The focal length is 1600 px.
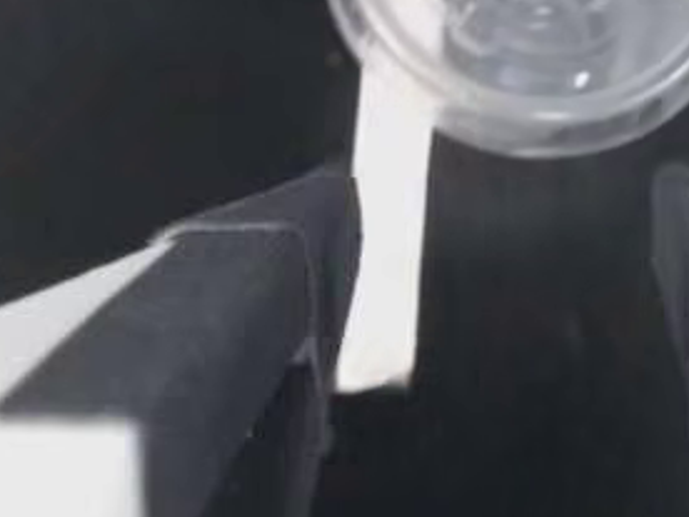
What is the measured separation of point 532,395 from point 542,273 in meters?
0.014

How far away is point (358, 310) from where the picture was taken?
0.187 metres

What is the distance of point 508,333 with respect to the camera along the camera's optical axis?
18.6 centimetres

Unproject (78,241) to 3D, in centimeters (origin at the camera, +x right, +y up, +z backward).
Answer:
(-3.0, 0.2, -18.9)

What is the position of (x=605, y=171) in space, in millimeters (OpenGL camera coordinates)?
(31, 10, -190)

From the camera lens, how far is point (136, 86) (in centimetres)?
19.3

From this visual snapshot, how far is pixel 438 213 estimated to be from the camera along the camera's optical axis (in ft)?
0.622

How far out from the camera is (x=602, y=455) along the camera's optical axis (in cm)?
18.3

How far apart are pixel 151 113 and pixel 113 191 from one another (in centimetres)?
1.0

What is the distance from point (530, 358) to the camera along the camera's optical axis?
0.609 feet

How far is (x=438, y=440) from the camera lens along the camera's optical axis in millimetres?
184

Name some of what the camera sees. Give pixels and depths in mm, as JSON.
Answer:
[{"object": "stick", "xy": [390, 226], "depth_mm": 189}]

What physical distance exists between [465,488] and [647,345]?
27 mm

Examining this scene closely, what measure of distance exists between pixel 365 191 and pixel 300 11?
24 millimetres

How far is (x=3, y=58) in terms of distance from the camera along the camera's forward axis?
194mm
